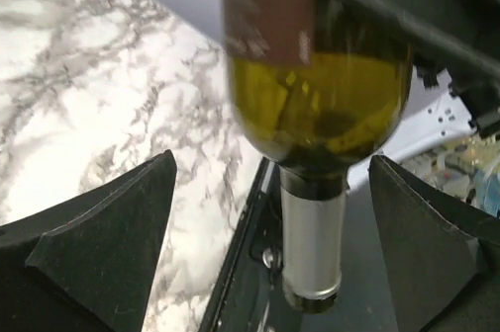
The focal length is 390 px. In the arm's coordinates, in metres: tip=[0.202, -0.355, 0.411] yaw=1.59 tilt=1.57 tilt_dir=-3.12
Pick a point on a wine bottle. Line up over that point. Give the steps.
Wine bottle: pixel (320, 75)
Spot straight below the gripper: (271, 163)
Offset right in the image ~ -0.007 m (as if seen from straight overhead; perspective puts the point's pixel right of the landing spot)
Offset up in the image ~ 0.009 m
Image right, in the arm's axes = (cos(yaw), sin(yaw)) = (cos(1.59), sin(1.59)) = (-0.019, 1.000)
Image up, in the arm's axes = (-sin(yaw), cos(yaw)) = (-1.000, -0.019)
Move = offset right * image right + offset up * image up = -0.007 * (-0.019, 1.000) + 0.009 * (-1.000, -0.019) = (-0.009, -0.007) m
Goal = tip + move = (0.202, -0.355) + (-0.009, -0.007) = (0.193, -0.362) m
Distance to move = sqrt((-0.009)**2 + (-0.007)**2) = 0.011 m
Already lined up (within 0.02 m)? 0.011 < 0.02, so yes
